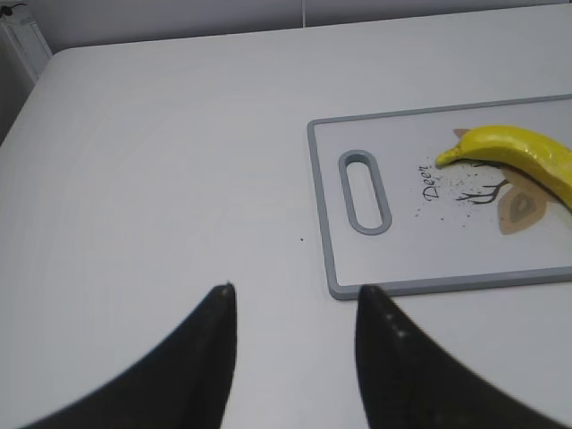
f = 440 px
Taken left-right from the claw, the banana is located 22.4 centimetres to the right.
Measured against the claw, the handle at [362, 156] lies right.
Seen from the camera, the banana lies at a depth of 41.8 centimetres.
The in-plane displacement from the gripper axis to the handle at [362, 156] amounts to 7.6 centimetres to the right and 4.7 centimetres down.
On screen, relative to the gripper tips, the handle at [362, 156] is higher.
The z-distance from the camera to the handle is 47.2 centimetres.
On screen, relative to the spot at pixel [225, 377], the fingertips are higher.
